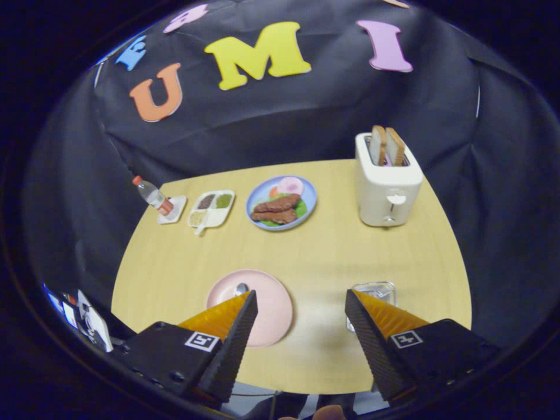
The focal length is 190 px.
Tell me the distance from the viewpoint to the small bottle @ (153, 196). Measure in mm. Leave out the unit.

532

Estimate how far the small bottle @ (153, 196) lies from the white toaster @ (387, 184) in the physical scene. Measure in mm. Leave out the unit.

671

Is the divided white tray @ (211, 209) more in the foreground than the table @ (319, 251)? (Y/N)

N.

Is the spoon @ (241, 287) at a shallower depth than the spot at (244, 240)? (Y/N)

Y.

Is the white toaster @ (387, 184) nearer the camera than the pink plate @ (273, 303) is? (Y/N)

Y.

What is the direct line distance between the pink plate @ (273, 303) and the spot at (244, 240)? Measure in mm. Leave out the unit.

206

Estimate the camera's range to the spot at (234, 258). Measure in mm. Leave out the unit.

454

